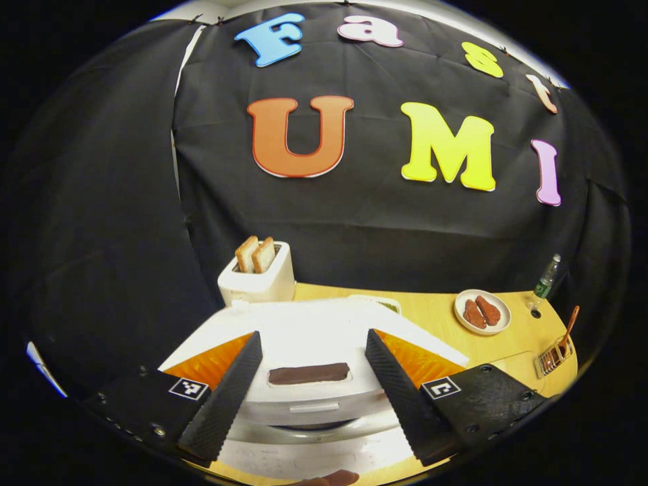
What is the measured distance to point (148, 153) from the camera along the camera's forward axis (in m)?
0.43

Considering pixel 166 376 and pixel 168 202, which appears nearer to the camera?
pixel 166 376

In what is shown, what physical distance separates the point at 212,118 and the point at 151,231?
439 millimetres

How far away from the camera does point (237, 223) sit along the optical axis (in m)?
0.64

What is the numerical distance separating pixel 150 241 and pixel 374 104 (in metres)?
0.81

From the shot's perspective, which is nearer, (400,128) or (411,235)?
(400,128)

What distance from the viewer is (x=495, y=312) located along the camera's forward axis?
431 mm

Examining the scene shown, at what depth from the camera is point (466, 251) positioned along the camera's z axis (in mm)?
604

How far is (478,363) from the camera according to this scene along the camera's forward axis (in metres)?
0.31

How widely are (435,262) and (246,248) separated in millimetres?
570

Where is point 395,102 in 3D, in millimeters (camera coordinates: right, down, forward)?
(210, -466, 481)

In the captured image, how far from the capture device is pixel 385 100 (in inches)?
18.99

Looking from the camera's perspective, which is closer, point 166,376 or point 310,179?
point 166,376

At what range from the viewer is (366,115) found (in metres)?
0.51

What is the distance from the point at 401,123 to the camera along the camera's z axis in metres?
0.51

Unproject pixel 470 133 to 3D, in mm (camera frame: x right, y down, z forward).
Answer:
(456, -387, 469)

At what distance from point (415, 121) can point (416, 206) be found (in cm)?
29.8
